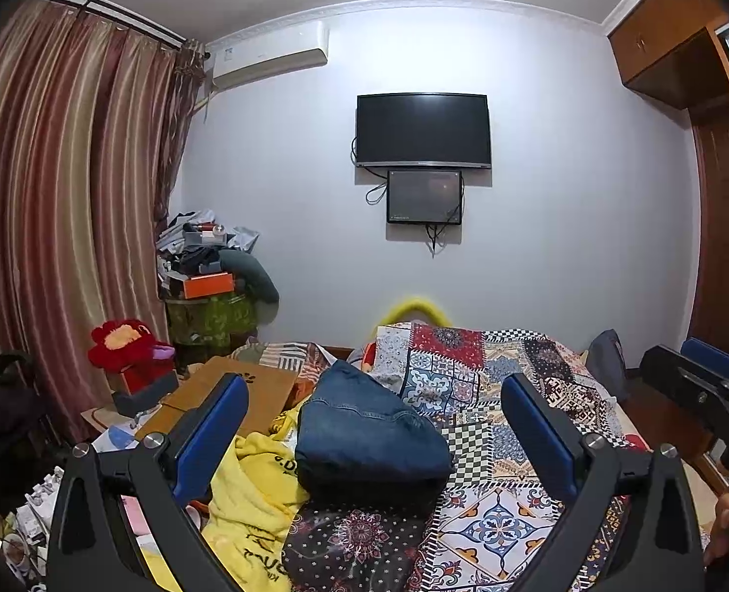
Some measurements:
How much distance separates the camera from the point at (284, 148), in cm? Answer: 166.6 cm
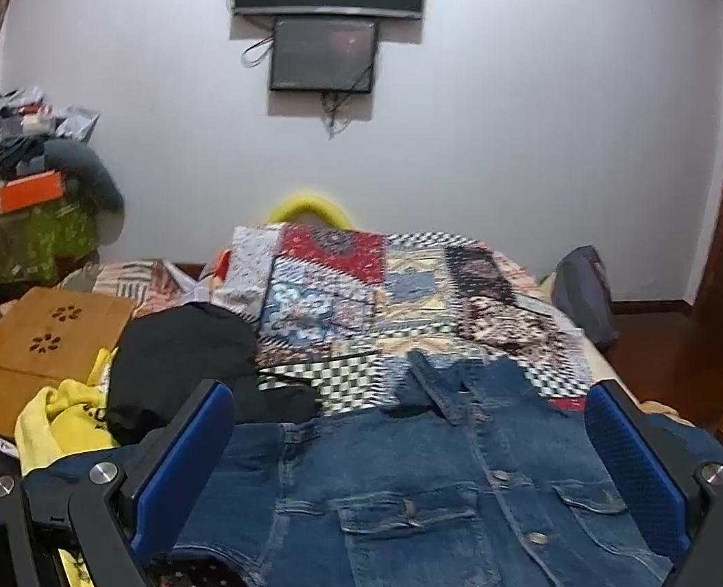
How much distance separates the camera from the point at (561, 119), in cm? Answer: 154.4 cm
